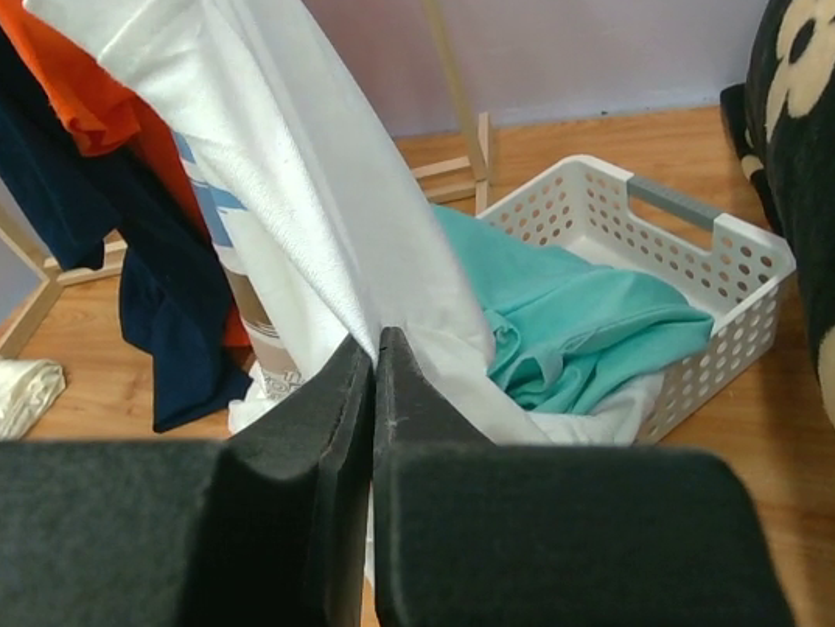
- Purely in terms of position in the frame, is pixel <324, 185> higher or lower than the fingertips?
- Higher.
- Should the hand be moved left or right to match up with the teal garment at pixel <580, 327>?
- Right.
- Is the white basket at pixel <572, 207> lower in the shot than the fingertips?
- No.
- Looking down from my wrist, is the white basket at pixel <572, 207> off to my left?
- No.
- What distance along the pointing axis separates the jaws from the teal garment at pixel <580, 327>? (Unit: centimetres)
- 11.1 centimetres.
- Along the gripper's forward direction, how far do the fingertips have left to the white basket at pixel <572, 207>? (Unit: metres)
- 0.306 metres.
